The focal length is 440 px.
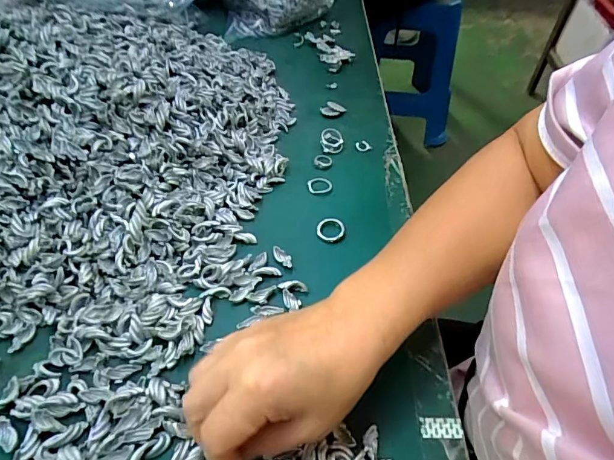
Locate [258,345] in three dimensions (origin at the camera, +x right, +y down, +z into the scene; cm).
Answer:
(-2.6, 6.3, 24.2)

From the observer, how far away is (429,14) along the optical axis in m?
1.149

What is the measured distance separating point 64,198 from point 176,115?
127 millimetres

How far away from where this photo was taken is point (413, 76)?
170.3 cm

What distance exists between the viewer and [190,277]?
0.359 meters

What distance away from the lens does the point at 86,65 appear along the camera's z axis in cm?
42.4

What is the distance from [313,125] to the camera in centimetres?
50.4

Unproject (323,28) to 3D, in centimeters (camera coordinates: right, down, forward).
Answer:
(2.5, -29.3, 63.2)

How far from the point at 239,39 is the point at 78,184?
1.155 feet

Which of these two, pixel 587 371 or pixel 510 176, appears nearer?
pixel 587 371

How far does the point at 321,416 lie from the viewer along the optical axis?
239 mm

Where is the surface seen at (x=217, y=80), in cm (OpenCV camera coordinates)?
(-9.7, -16.4, 48.6)

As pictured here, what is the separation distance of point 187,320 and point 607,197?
0.898 feet

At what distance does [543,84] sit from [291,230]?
1525 mm

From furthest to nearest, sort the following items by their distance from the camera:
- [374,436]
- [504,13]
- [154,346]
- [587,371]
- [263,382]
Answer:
[504,13] > [154,346] > [374,436] > [263,382] > [587,371]

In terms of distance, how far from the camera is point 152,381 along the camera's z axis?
303mm

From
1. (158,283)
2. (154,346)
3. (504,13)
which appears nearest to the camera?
(154,346)

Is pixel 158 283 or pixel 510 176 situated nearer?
pixel 510 176

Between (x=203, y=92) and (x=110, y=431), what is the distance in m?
0.322

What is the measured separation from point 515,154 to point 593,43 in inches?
54.85

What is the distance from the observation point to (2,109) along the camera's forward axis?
400 mm

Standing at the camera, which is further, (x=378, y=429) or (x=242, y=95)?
(x=242, y=95)

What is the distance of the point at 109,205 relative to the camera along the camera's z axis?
0.376m
